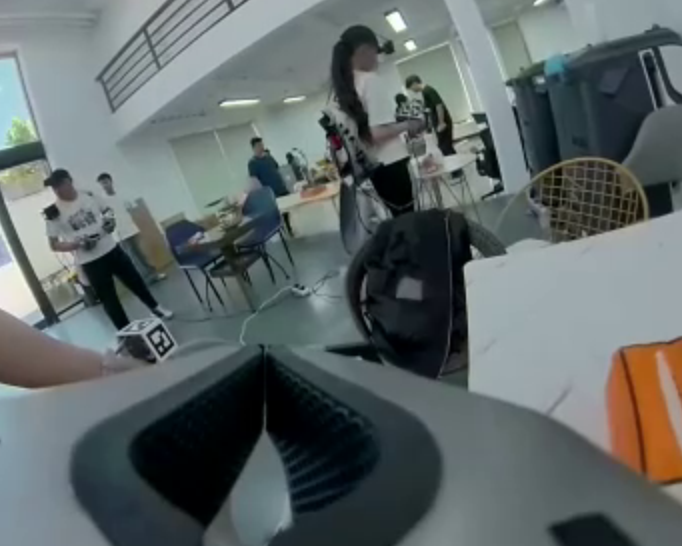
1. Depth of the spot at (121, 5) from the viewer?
Approx. 2.55 metres
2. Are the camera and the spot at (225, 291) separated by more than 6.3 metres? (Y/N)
N
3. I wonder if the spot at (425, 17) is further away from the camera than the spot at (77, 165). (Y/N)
Y
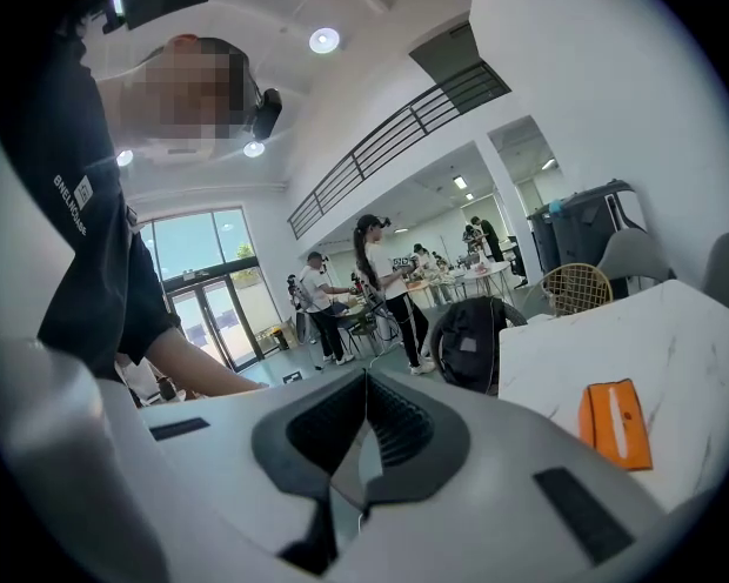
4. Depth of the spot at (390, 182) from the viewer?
Approx. 2.83 metres
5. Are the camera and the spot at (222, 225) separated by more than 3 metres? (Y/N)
Y
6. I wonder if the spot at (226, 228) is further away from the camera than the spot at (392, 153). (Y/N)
Y
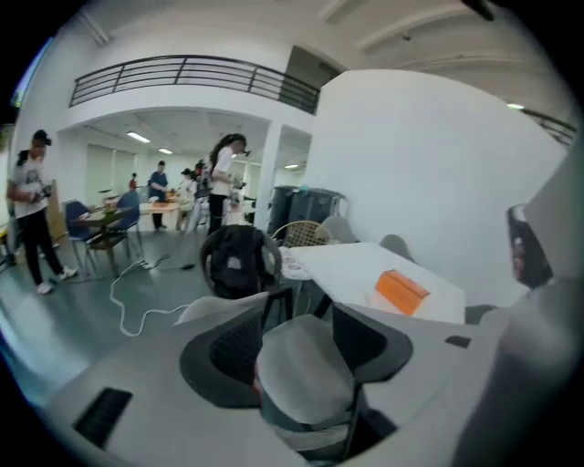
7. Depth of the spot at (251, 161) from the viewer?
Approx. 5.85 metres
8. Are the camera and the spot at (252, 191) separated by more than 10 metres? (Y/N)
N
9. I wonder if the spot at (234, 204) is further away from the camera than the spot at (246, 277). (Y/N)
Y
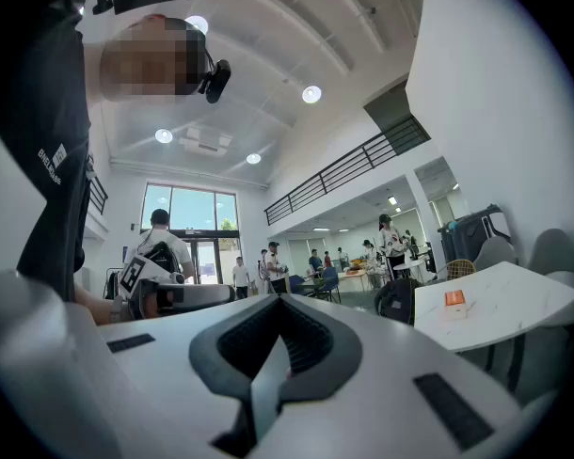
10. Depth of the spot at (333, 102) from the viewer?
Approx. 3.53 metres
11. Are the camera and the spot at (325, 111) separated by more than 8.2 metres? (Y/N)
N
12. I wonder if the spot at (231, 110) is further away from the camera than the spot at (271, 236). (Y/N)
N
